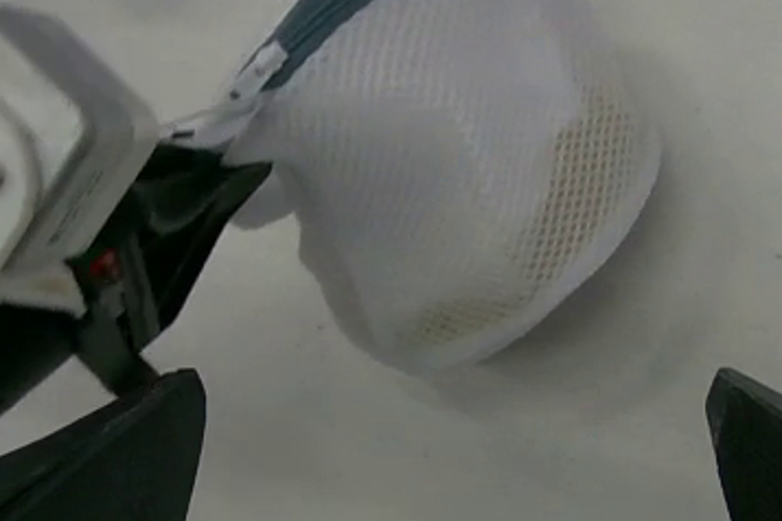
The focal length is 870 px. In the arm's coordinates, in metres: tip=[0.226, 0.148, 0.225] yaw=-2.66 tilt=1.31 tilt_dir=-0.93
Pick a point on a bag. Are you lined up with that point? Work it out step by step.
Bag: pixel (463, 182)
Going straight down, the gripper lands at: (734, 516)
Error right in the image ≈ -0.051 m
Error up in the image ≈ 0.100 m
Image right, in the arm's axes = (cos(yaw), sin(yaw)) = (cos(-2.66), sin(-2.66)) = (-0.886, -0.463)
Image up, in the arm's axes = (-sin(yaw), cos(yaw)) = (0.463, -0.886)
Move = error right × image right + error up × image up = -0.051 × (-0.886, -0.463) + 0.100 × (0.463, -0.886) = (0.091, -0.065) m
Target = tip + move = (0.226, 0.148) + (0.091, -0.065) = (0.317, 0.083) m
Distance to move = √(0.091² + (-0.065)²) = 0.112 m
Lined up (within 0.02 m)? 0.112 ≥ 0.02, so no
